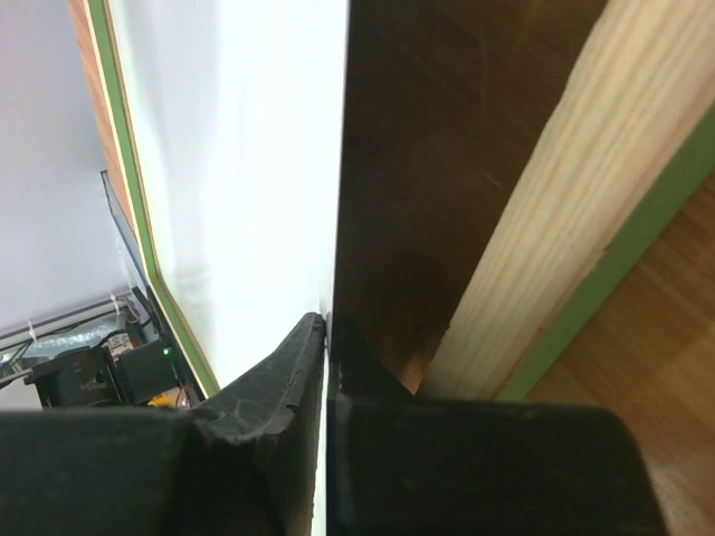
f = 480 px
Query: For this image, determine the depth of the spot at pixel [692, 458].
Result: 8.1 centimeters
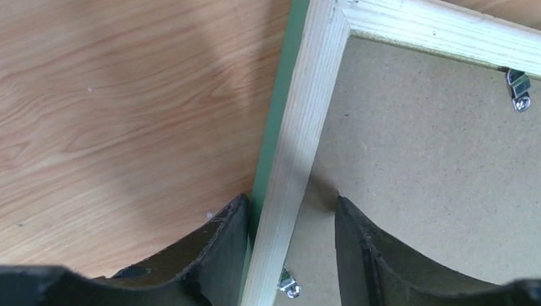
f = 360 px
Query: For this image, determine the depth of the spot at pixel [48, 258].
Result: 14.5 centimeters
